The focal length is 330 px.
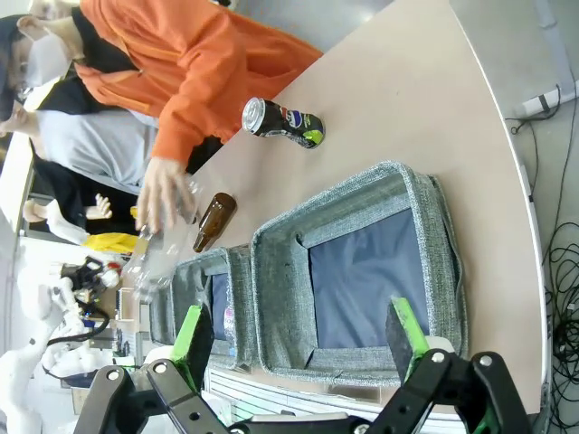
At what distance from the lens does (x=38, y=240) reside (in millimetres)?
4539

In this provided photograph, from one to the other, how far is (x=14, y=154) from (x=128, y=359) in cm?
365.0

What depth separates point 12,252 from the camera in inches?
160.47

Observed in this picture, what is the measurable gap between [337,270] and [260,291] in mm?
120

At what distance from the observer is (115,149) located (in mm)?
1067

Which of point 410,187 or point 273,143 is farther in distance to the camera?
point 273,143

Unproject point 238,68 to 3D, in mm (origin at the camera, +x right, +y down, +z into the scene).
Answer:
(-110, -331, 635)

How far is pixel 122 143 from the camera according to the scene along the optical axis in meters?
1.072

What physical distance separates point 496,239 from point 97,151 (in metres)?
1.215

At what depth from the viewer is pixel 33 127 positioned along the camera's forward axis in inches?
36.22

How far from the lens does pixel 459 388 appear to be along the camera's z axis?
3.44 inches

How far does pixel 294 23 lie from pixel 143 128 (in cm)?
161.2

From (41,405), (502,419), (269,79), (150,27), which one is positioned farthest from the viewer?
(41,405)

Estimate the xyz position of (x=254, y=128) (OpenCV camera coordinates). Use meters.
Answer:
(-0.054, -0.144, 0.478)

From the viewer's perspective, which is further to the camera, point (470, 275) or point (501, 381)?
point (470, 275)

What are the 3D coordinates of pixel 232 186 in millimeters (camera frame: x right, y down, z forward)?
(-144, -92, 794)

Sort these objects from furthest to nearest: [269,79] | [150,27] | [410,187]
[269,79]
[150,27]
[410,187]

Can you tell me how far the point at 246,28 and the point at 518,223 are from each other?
672mm

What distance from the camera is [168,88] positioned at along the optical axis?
70.7cm

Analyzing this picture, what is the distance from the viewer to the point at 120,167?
1.110 meters

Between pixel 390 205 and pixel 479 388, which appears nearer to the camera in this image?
pixel 479 388

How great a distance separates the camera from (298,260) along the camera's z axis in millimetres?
525

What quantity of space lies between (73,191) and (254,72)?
86.2 cm
